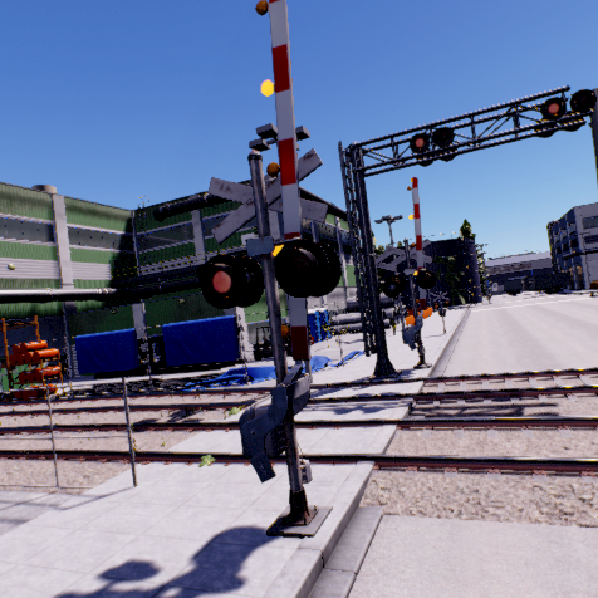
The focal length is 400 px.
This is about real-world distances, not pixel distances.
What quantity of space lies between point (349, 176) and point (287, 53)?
1062cm

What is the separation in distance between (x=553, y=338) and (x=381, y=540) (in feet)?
61.8

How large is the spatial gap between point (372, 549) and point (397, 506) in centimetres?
95

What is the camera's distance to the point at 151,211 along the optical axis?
41.3m

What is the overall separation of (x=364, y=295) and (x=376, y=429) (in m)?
7.30

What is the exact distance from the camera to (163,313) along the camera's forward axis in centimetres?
3059

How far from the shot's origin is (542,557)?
14.4 ft

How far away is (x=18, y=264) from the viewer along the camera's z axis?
3207 cm

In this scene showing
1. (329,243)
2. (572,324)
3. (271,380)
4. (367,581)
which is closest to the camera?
(367,581)

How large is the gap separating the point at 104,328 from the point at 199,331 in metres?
17.8

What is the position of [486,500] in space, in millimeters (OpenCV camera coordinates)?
(2724, 2908, 5593)

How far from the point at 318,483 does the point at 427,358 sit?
12116 mm

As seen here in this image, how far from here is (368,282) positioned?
49.0 feet

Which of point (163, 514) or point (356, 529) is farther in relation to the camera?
point (163, 514)

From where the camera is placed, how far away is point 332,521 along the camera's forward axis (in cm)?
542

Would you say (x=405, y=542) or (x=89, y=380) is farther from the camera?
(x=89, y=380)

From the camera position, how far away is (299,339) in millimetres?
5481

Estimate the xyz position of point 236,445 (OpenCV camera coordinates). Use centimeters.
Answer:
(-138, 337, 950)

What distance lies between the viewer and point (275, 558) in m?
4.89

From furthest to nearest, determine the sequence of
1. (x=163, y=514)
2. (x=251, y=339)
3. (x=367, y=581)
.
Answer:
1. (x=251, y=339)
2. (x=163, y=514)
3. (x=367, y=581)

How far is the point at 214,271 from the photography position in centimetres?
576

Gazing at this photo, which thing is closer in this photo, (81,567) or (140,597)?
(140,597)

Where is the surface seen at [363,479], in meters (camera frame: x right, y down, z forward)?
(1.09, 2.95, 6.55)
